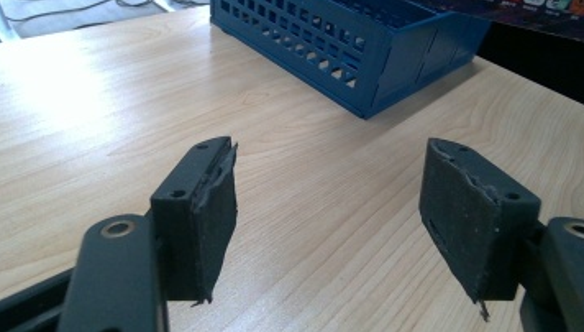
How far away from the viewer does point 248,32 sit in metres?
0.416

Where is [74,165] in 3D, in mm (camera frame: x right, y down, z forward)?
(-154, -1, 258)

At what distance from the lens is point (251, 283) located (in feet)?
0.685

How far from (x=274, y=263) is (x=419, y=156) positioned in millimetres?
170

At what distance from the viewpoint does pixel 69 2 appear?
172.7 centimetres

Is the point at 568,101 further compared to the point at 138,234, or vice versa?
the point at 568,101

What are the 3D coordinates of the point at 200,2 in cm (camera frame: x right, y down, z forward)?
(-48.0, -86.4, 190.6)

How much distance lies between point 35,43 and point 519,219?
17.58 inches

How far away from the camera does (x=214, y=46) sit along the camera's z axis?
1.358 ft

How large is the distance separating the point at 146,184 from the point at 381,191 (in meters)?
0.174

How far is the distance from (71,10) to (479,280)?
205.6 cm

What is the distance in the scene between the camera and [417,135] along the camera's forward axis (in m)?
0.339

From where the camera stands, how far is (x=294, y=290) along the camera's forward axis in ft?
0.686

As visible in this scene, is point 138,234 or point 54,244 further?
point 54,244

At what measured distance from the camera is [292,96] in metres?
0.359

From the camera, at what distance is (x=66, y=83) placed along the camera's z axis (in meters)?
0.327

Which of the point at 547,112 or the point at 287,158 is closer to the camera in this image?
the point at 287,158

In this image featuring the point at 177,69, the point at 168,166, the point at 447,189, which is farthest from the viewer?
the point at 177,69

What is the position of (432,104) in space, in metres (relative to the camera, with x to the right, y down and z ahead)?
(0.154, -0.068, 0.385)

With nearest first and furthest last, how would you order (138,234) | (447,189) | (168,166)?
(138,234) < (447,189) < (168,166)

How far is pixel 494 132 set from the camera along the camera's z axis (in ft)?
1.178

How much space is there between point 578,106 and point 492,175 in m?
0.467

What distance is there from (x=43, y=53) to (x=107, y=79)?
0.258 feet
